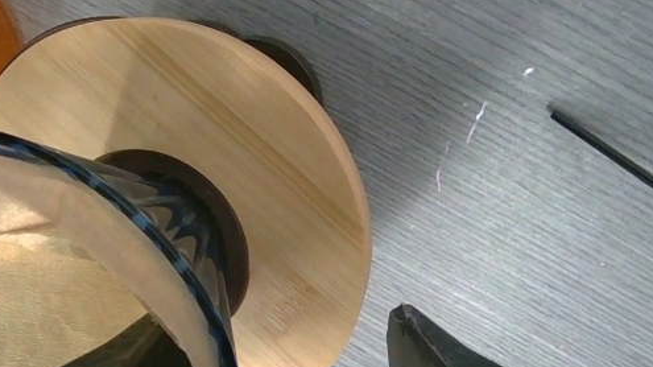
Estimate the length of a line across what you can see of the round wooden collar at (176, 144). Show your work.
True size ≈ 10.6 cm
Edges: (67, 28), (351, 332)
Size in the image = √((351 - 67)² + (332 - 28)²) = 416 px
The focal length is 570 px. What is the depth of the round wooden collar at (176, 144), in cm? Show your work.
Depth = focal length · true size / size in the image = 570 · 10.6 / 416 = 14.5 cm
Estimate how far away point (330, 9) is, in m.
0.212
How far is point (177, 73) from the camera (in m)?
0.138
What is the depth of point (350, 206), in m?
0.141
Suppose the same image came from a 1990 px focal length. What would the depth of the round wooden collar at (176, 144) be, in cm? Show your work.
Depth = focal length · true size / size in the image = 1990 · 10.6 / 416 = 50.7 cm
